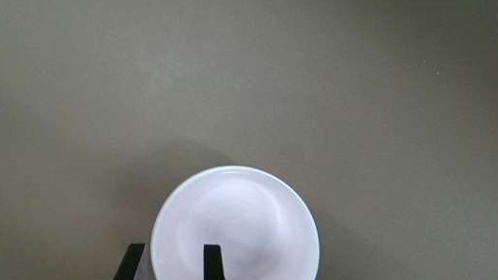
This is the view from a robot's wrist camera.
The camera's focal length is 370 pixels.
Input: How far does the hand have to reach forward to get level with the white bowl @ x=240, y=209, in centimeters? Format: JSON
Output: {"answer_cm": 14.0}
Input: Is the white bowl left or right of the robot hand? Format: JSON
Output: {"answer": "right"}
